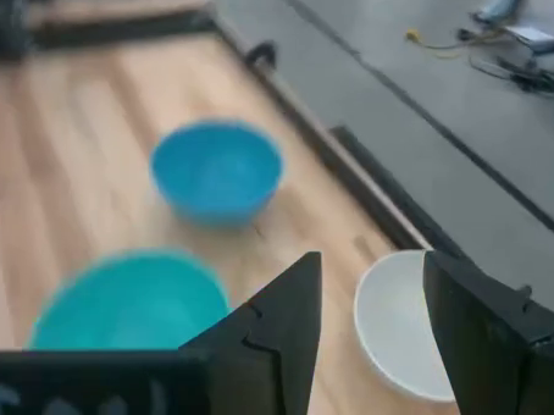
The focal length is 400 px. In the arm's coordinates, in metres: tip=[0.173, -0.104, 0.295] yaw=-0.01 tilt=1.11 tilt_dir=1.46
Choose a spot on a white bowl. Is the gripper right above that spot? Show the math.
White bowl: pixel (402, 324)
Going straight down, the gripper lands: below the picture
Error right in the picture ≈ 0.123 m
Error up in the picture ≈ 0.126 m
Picture right, in the arm's axes = (cos(yaw), sin(yaw)) = (cos(-0.01), sin(-0.01)) = (1.000, -0.010)
Picture up, in the arm's axes = (-sin(yaw), cos(yaw)) = (0.010, 1.000)
Move = error right * picture right + error up * picture up = 0.123 * (1.000, -0.010) + 0.126 * (0.010, 1.000) = (0.124, 0.125) m
New position = tip + move = (0.173, -0.104) + (0.124, 0.125) = (0.297, 0.021) m
Distance to move = sqrt(0.124^2 + 0.125^2) = 0.176 m
Lined up (within 0.02 m)? 0.176 >= 0.02, so no
